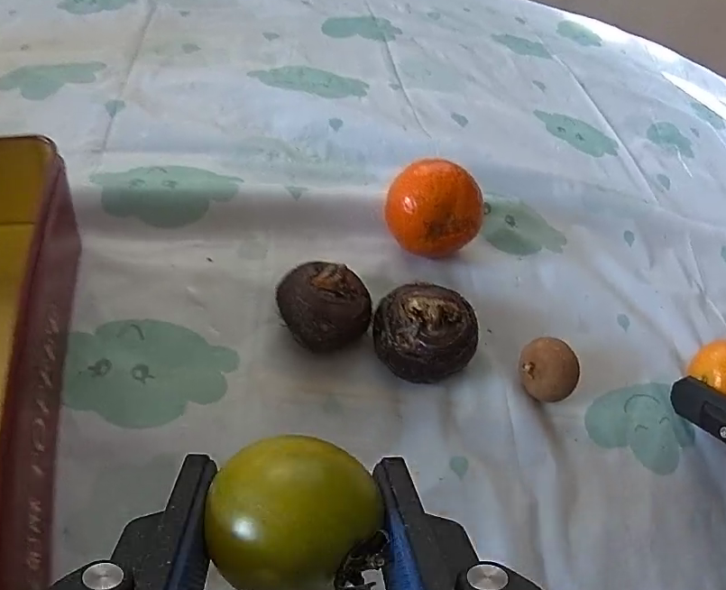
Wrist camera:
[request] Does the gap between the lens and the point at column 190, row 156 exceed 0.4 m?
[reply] No
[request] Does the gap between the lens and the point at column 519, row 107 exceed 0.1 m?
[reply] Yes
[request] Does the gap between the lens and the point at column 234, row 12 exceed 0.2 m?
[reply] Yes
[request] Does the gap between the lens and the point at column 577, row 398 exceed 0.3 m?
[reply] No
